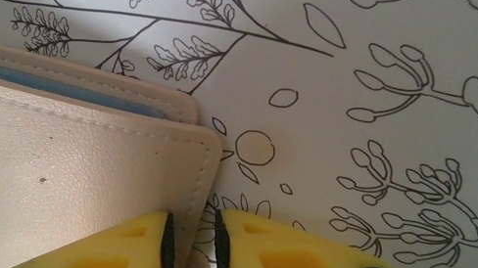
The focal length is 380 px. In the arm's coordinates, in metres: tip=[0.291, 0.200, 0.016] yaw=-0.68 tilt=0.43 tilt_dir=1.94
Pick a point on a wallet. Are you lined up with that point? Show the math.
Wallet: at (33, 153)
Going straight down, the gripper lands at: (194, 227)
Offset right in the picture ≈ -0.033 m
Offset up in the picture ≈ 0.021 m
Picture right, in the arm's axes = (cos(yaw), sin(yaw)) = (cos(-0.68), sin(-0.68)) = (0.778, -0.629)
Picture up, in the arm's axes = (-sin(yaw), cos(yaw)) = (0.629, 0.778)
Move = offset right × picture right + offset up × picture up = -0.033 × (0.778, -0.629) + 0.021 × (0.629, 0.778) = (-0.012, 0.037) m
New position = tip + move = (0.291, 0.200) + (-0.012, 0.037) = (0.279, 0.237) m
Distance to move = √((-0.012)² + 0.037²) = 0.039 m
Lined up (within 0.02 m)? 0.039 ≥ 0.02, so no
